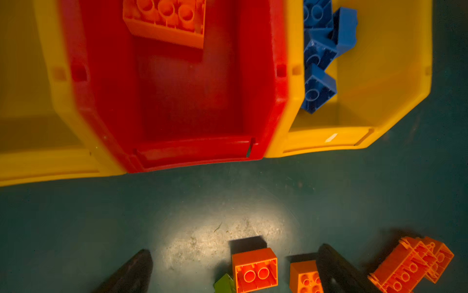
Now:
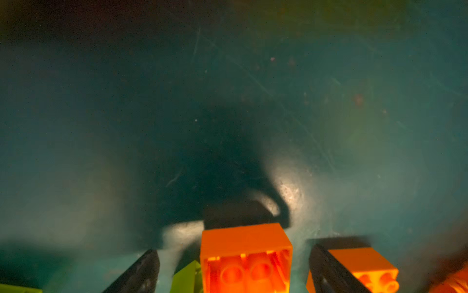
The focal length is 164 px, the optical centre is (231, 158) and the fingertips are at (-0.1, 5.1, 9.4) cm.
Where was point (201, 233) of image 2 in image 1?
[230, 256]
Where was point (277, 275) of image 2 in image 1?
[271, 275]
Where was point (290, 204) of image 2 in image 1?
[275, 237]
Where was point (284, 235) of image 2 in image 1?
[273, 252]
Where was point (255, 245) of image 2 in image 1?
[259, 259]
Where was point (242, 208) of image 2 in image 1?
[250, 241]
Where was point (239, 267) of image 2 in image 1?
[253, 271]
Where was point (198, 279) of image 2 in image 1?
[231, 283]
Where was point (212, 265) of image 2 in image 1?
[239, 271]
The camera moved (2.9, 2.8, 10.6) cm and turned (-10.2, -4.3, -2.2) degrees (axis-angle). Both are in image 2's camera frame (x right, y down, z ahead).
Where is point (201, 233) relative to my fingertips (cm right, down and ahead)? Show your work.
Same point in image 1: (230, 256)
Lens distortion: small
Corrected for the turn = (230, 256) rotated by (10.2, 4.3, 2.2) degrees = (239, 220)
Disparity in x = 239 - 201 = 38 px
Pixels from centre = 239 - 231 = 8 px
Depth = (focal length * move right - pixels from centre * move ahead) / disparity = (164 * 2.9 - 8 * 10.6) / 38 = (475.6 - 84.8) / 38 = 390.8 / 38 = 10.3 cm
Right of the camera ~ -1.9 cm
Down from the camera ~ 4.3 cm
Offset = (right, down, depth) - fingertips = (-1.9, 4.3, 10.3) - (-0.1, 5.1, 9.4) = (-1.8, -0.8, 0.9) cm
Between the fingers? maybe
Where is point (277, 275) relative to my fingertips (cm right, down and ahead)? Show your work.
Same point in image 1: (271, 275)
Lens distortion: small, but non-square pixels can throw off triangulation
Depth by eye ~ 9.3 cm
Right of the camera ~ 2.6 cm
Down from the camera ~ 6.2 cm
Offset = (right, down, depth) - fingertips = (2.6, 6.2, 9.3) - (-0.1, 5.1, 9.4) = (2.7, 1.1, -0.1) cm
Between the fingers? maybe
